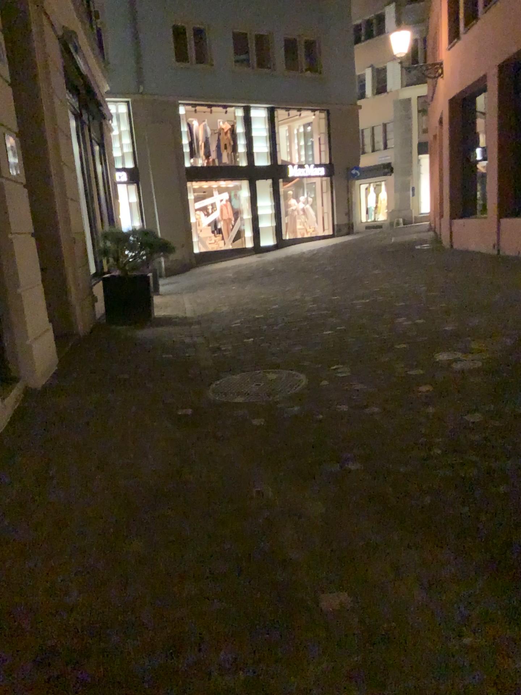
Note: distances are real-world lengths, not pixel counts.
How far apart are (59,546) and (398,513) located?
4.20 feet

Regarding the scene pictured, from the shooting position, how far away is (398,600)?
1.76 metres

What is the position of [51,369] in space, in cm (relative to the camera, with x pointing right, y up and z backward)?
(-158, -22, -437)

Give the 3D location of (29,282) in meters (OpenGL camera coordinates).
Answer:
(-1.65, 0.41, -4.14)

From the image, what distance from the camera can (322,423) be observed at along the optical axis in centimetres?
314

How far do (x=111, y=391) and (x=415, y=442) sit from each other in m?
2.12

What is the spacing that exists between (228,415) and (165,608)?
166 cm

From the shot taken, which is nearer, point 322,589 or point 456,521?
point 322,589

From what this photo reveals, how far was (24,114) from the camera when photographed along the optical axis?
4.22 meters

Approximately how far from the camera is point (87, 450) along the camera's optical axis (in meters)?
2.98

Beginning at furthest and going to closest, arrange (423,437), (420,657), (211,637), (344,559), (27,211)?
(27,211)
(423,437)
(344,559)
(211,637)
(420,657)

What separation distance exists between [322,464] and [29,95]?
3.55m

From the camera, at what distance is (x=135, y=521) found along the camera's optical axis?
2.31 m

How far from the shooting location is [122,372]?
172 inches

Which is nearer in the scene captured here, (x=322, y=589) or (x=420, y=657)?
(x=420, y=657)

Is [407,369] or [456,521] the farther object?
[407,369]

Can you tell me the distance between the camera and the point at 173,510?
2381 mm

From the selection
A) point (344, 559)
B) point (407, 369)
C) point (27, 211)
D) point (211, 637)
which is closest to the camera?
point (211, 637)

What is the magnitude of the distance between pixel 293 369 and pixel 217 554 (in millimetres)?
2209

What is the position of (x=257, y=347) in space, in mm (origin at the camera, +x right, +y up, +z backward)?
(-13, -65, -4875)

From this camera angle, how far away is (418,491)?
2314 millimetres

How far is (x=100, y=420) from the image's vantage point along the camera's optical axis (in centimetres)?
339

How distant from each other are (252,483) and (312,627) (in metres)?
0.91
